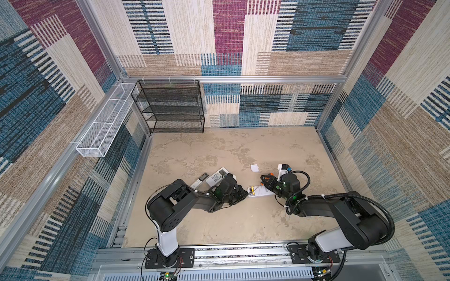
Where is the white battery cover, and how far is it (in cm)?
(254, 167), 104.1 cm
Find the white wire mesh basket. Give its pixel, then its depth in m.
(102, 129), 0.755 m
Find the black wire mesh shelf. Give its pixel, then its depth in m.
(170, 106), 1.125 m
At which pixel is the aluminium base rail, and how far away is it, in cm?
(260, 262), 73.8 cm
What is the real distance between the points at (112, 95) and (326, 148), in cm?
128.8
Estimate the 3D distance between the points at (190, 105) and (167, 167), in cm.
41.3
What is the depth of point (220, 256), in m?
0.76
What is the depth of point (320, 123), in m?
1.24
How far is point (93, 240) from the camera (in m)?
0.74
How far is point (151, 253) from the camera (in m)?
0.75
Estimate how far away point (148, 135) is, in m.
1.26
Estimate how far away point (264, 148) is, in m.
1.14
